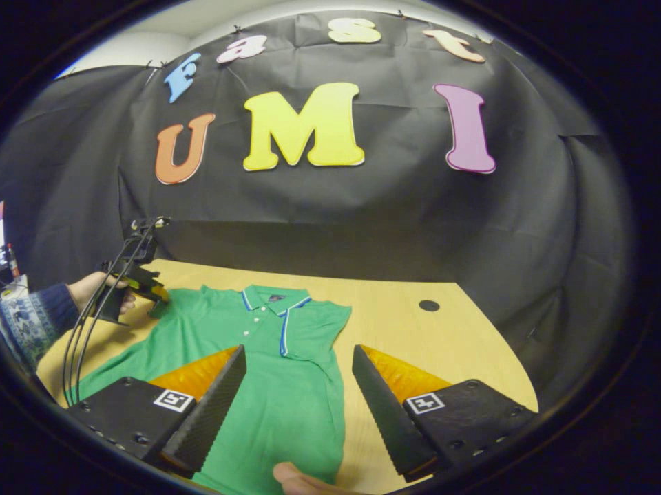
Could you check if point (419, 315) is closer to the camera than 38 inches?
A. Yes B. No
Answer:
A
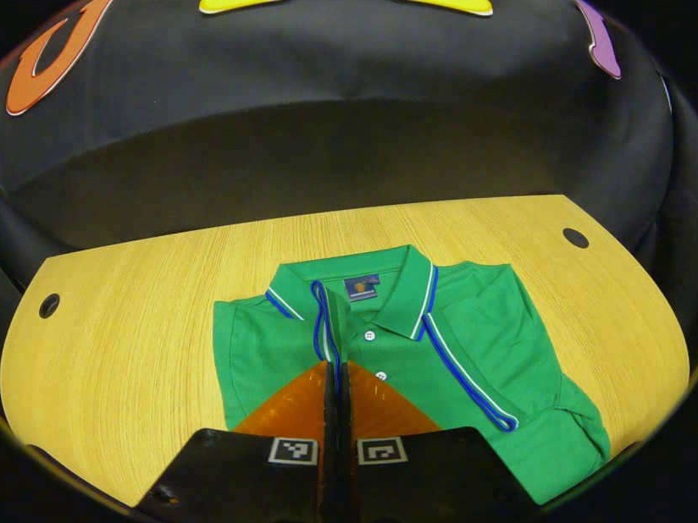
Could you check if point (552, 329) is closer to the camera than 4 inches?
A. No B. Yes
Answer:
A
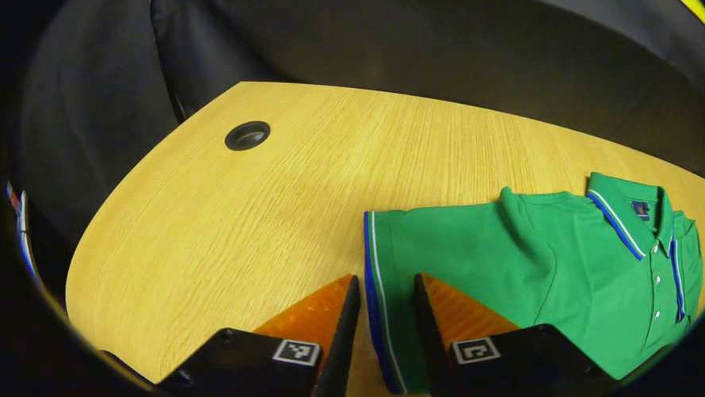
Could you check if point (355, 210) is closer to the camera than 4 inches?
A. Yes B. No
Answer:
B
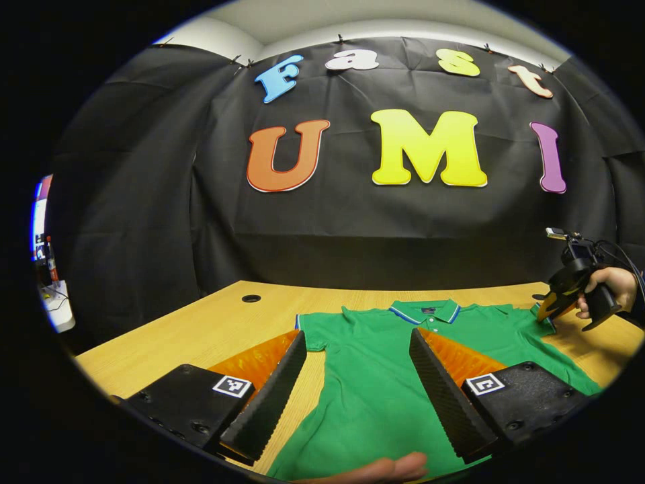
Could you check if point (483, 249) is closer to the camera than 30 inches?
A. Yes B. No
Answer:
A
